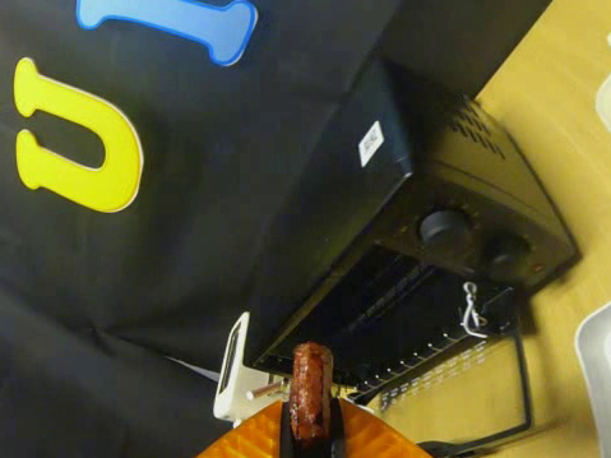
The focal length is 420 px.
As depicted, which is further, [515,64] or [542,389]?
[515,64]

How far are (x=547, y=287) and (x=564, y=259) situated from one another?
0.045m

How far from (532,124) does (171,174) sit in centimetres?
55.1

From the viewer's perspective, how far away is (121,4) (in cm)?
44.7

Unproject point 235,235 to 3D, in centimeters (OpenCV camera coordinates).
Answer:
(-12.9, 1.3, 74.2)

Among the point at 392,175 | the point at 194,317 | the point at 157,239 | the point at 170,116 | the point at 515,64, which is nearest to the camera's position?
the point at 392,175

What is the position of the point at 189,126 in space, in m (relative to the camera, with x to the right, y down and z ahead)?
(-0.179, -0.179, 0.596)

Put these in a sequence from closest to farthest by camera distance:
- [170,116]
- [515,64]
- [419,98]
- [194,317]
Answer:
[419,98], [515,64], [170,116], [194,317]

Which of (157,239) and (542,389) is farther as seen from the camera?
(157,239)

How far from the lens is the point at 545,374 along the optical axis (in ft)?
0.937

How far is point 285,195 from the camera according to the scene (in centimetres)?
67.3

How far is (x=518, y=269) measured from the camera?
29.2 cm

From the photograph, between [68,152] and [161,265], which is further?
[161,265]

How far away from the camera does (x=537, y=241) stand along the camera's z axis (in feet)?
0.924

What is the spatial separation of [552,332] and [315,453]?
290 mm

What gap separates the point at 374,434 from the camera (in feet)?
0.350

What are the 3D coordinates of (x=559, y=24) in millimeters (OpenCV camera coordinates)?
(321, -294, 379)

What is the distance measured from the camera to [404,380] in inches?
17.85

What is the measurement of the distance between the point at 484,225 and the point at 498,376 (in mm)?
180

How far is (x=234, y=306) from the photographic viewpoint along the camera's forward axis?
0.892m

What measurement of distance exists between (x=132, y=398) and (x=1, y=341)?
1.424ft

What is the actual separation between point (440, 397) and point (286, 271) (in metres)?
0.234

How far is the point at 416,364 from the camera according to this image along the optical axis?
39.8 centimetres
